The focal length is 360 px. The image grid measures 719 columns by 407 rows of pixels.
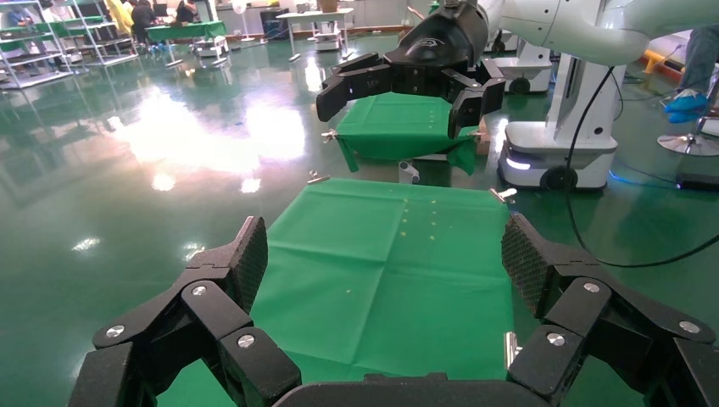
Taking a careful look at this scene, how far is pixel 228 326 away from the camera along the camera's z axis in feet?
0.31
